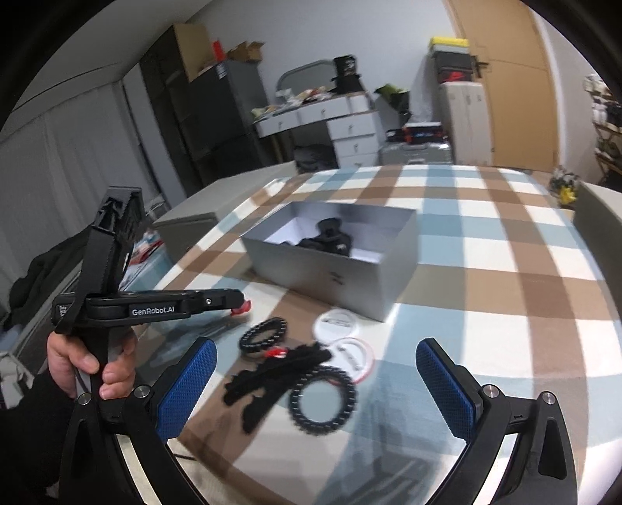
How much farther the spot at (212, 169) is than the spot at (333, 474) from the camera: 2.096 meters.
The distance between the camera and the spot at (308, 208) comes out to 0.314 meters.
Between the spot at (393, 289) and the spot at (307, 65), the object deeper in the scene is the spot at (307, 65).
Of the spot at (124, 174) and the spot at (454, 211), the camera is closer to the spot at (454, 211).
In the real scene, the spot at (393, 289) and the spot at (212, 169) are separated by 2.566 meters, point to point.
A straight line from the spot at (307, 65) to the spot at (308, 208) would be 2.113 meters long.
